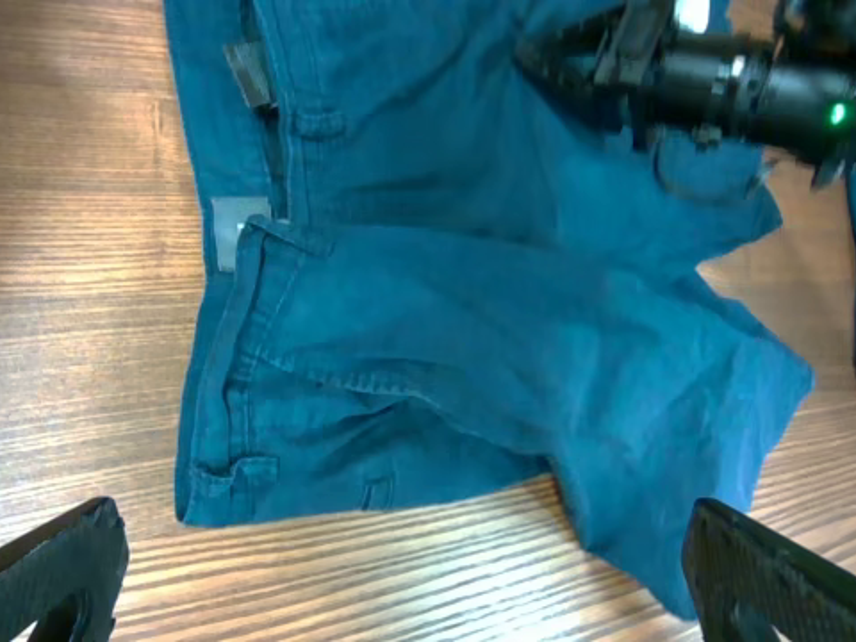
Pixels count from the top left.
Distance from the jaw tips to the shorts at (460,320) along the approach axis? Reply in plain English.
20.8cm from the fingertips.
Is the shorts at (460,320) leftward or rightward of the gripper? Reply in plain English.
It's right for the shorts at (460,320).
